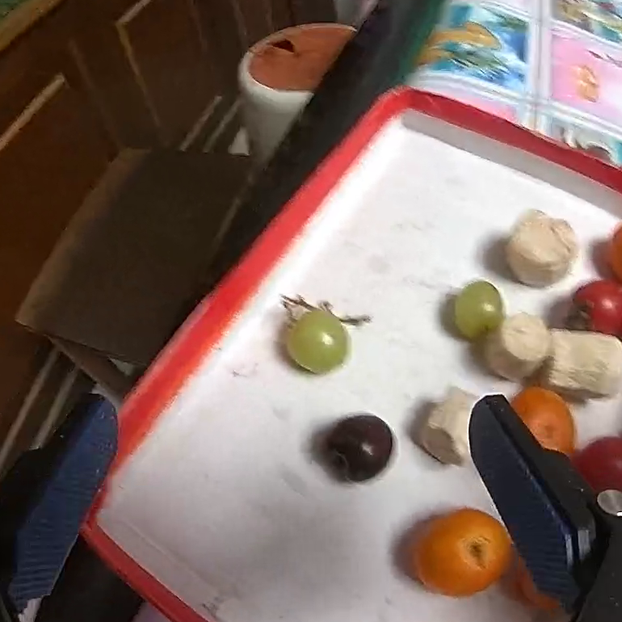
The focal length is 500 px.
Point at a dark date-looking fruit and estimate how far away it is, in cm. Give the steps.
Position in the image: (359, 443)
Edges: (331, 468), (388, 425)
Size in pixels = sqrt((388 - 331)^2 + (468 - 425)^2) = 71 px
Actual size ≈ 2.7 cm
Depth = focal length * actual size / size in pixels = 500 * 2.7 / 71 = 19.0 cm
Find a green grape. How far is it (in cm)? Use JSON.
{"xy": [476, 308], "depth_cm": 21.1}
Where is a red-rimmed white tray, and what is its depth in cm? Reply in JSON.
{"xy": [220, 516], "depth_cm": 18.6}
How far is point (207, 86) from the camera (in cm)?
132.6
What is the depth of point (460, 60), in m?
0.349
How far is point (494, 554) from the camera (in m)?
0.142
